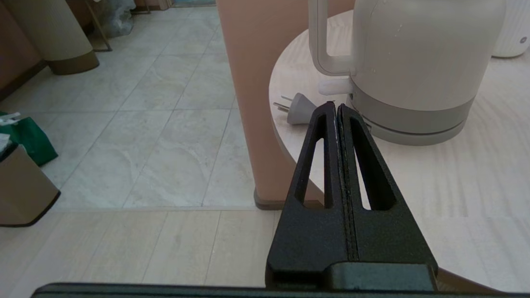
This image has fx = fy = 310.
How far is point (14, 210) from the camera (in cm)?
112.9
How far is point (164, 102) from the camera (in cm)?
172.3
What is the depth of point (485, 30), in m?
0.267
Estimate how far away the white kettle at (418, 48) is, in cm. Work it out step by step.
Physical size ≈ 17.2 cm
Opposite edges: (309, 48), (493, 48)
Size in pixels = 493 − 309 = 184 px
Distance = focal length × physical size ÷ size in pixels = 310 × 17.2 ÷ 184 = 29.0 cm
